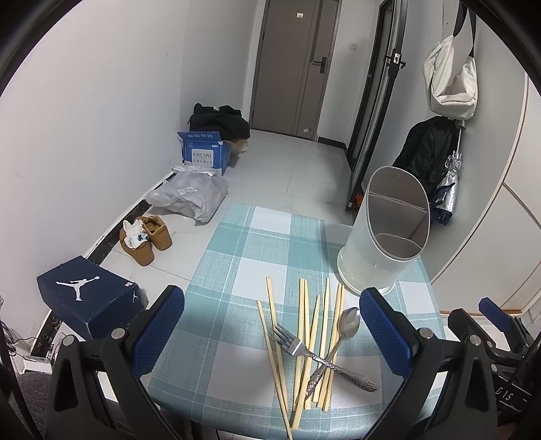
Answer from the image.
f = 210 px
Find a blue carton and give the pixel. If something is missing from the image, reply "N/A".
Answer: column 205, row 152
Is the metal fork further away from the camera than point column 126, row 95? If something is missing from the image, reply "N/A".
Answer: No
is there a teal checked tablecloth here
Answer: Yes
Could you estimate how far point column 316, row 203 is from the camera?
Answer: Roughly 126.0 cm
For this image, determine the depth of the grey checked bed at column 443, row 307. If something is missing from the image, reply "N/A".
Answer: N/A
